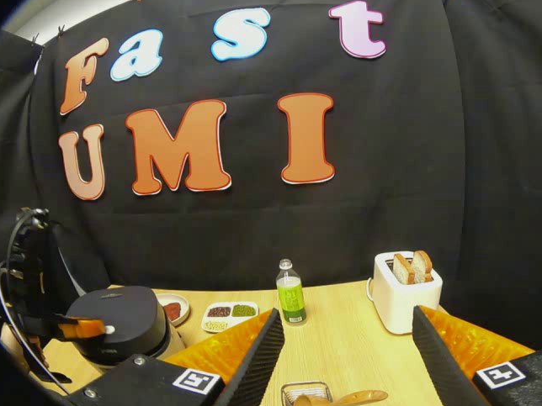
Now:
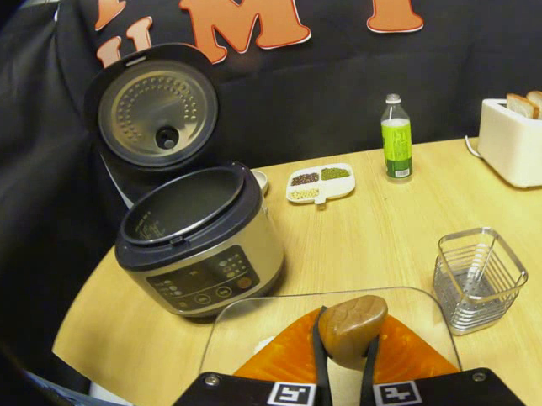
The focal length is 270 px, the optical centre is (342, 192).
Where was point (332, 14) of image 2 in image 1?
[252, 160]
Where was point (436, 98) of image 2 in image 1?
[341, 246]
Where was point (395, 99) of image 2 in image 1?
[288, 265]
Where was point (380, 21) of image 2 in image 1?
[294, 171]
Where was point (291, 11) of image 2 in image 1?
[216, 155]
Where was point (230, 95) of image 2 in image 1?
[163, 227]
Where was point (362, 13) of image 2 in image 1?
[278, 160]
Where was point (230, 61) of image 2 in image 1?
[163, 196]
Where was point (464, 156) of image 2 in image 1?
[360, 299]
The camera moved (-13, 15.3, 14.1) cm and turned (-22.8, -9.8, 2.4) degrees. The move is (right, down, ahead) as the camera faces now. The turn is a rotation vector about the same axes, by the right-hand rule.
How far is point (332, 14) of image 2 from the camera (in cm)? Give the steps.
Match in image 1: (252, 160)
Lens distortion: too large to triangulate
Estimated depth: about 58.2 cm
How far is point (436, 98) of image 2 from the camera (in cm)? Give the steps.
Match in image 1: (341, 246)
Lens distortion: too large to triangulate
Estimated depth: about 72.8 cm
